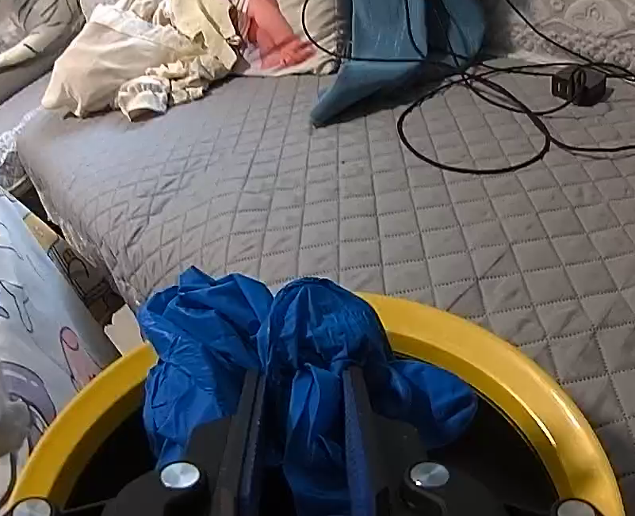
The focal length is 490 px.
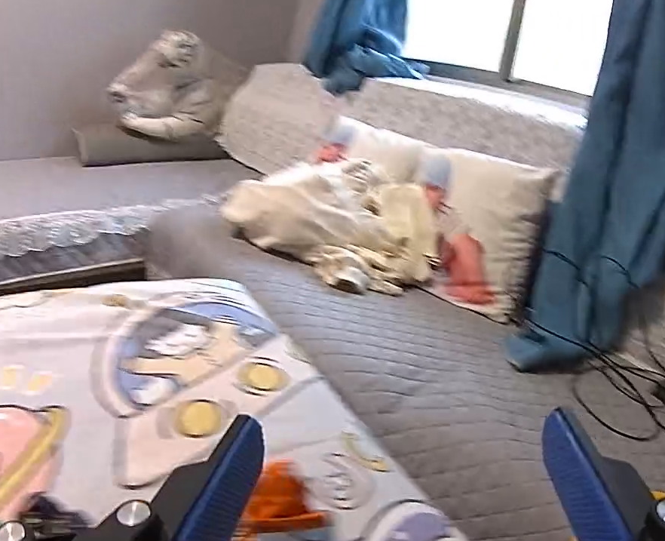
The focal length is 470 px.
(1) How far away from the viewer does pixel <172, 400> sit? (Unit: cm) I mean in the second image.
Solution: 41.0 cm
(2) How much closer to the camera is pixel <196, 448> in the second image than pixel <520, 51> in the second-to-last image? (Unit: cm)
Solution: 30.1 cm
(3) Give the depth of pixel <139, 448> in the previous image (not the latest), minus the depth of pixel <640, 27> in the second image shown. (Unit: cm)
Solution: -62.0 cm
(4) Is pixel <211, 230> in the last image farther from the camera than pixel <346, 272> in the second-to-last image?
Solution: yes
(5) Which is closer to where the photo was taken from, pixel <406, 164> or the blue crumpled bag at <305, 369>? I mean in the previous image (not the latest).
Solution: the blue crumpled bag at <305, 369>
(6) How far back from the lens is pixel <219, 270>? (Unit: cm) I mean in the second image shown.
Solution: 102.2 cm
